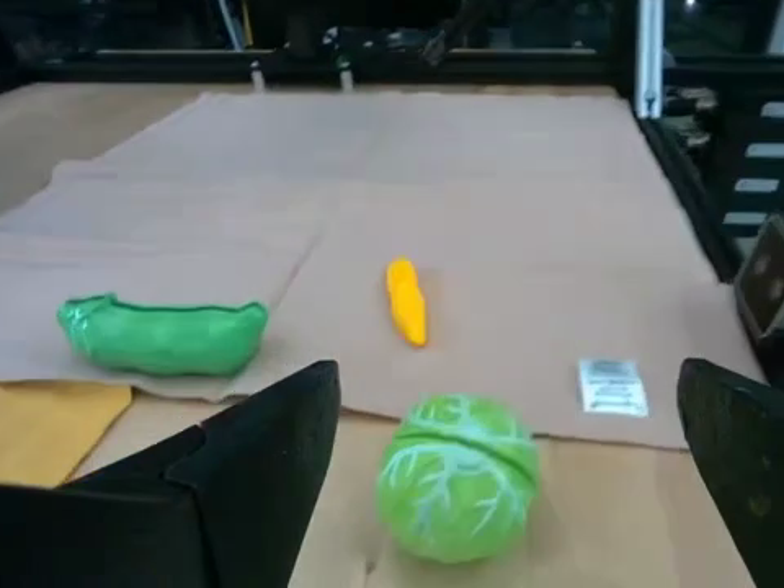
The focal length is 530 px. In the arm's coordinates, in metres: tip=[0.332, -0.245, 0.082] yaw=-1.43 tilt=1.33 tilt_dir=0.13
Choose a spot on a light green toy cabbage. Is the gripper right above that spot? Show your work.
Light green toy cabbage: pixel (456, 487)
Spot straight below the gripper: (479, 539)
Gap right in the picture ~ -0.007 m
Gap up in the picture ~ 0.011 m
Picture right, in the arm's axes = (cos(yaw), sin(yaw)) = (cos(-1.43), sin(-1.43)) = (0.140, -0.990)
Picture up, in the arm's axes = (-sin(yaw), cos(yaw)) = (0.990, 0.140)
Move = gap right * picture right + gap up * picture up = -0.007 * (0.140, -0.990) + 0.011 * (0.990, 0.140) = (0.010, 0.008) m
Goal = tip + move = (0.332, -0.245) + (0.010, 0.008) = (0.342, -0.237) m
Length of the move = sqrt(0.010**2 + 0.008**2) = 0.013 m
Lined up (within 0.02 m)? 0.013 < 0.02, so yes
